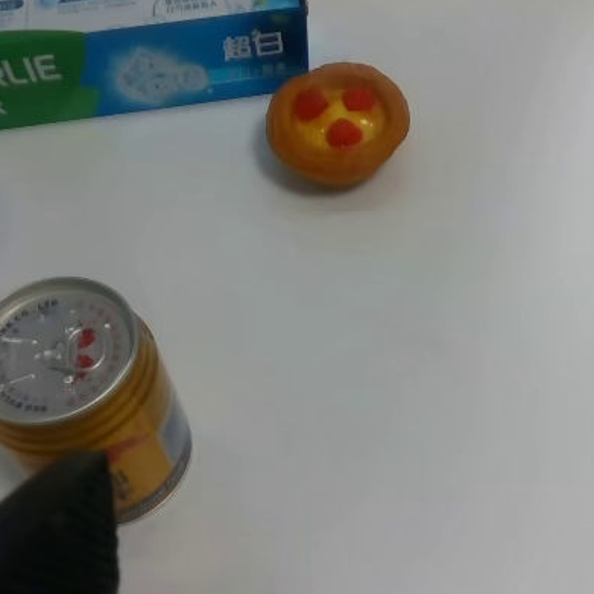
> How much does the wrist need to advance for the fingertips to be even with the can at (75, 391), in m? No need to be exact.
Roughly 0.18 metres ahead of the tips.
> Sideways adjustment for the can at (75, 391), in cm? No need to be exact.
Maybe 10 centimetres to the left.
